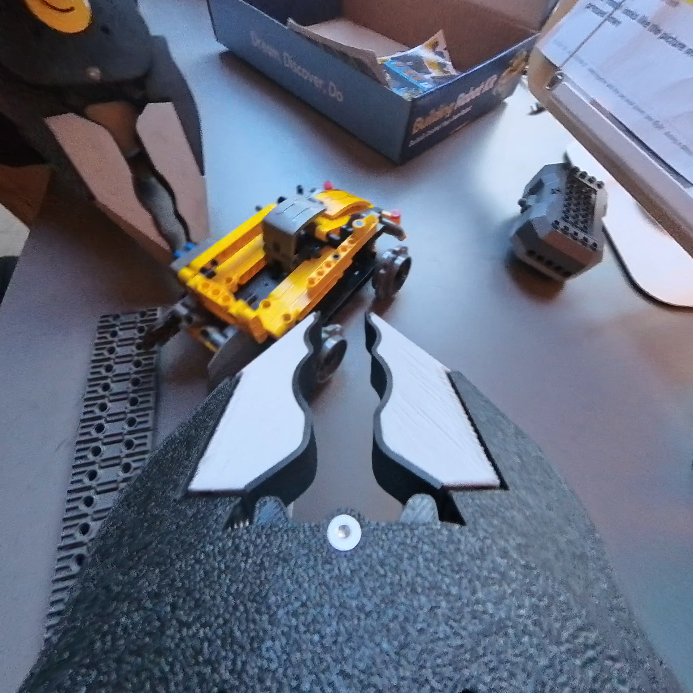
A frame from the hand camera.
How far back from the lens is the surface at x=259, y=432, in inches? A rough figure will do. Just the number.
3

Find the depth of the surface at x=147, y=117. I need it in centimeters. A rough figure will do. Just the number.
17

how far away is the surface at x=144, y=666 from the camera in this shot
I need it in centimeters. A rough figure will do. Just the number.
4

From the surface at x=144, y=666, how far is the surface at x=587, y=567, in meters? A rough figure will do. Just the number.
0.07

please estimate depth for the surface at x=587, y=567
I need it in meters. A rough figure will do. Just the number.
0.05

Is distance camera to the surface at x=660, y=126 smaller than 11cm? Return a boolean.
false

